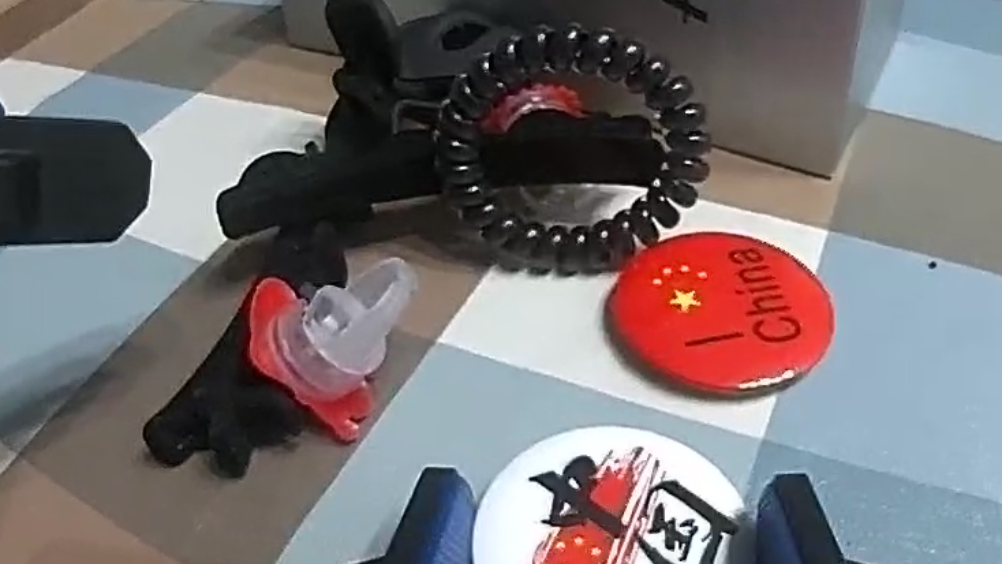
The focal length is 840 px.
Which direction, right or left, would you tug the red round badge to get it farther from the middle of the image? right
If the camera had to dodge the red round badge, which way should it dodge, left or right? left
